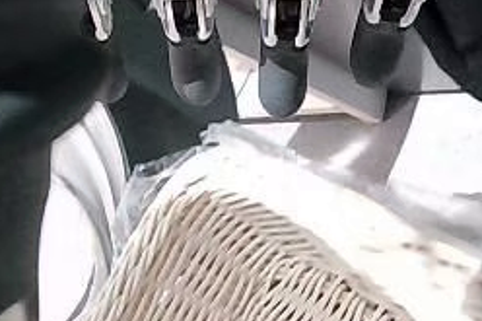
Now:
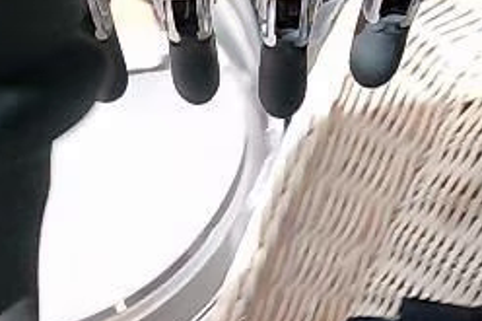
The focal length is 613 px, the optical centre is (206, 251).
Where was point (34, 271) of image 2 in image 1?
on the gripper
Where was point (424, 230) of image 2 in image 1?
out of view
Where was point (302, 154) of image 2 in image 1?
[111, 315]
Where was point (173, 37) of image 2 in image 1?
on the gripper
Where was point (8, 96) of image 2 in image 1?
on the gripper
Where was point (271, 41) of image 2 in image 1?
on the gripper
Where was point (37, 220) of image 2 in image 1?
on the gripper
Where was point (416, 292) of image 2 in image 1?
out of view
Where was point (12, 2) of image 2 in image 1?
on the gripper
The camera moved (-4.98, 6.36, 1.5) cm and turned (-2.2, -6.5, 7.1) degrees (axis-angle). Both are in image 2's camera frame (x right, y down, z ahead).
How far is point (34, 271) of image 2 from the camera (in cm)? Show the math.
In image 1: it moves with the camera, so can't triangulate
Depth by eye ≈ 7.0 cm
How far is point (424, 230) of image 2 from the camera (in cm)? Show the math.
In image 1: out of view, so can't triangulate
Depth by eye ≈ 28.2 cm
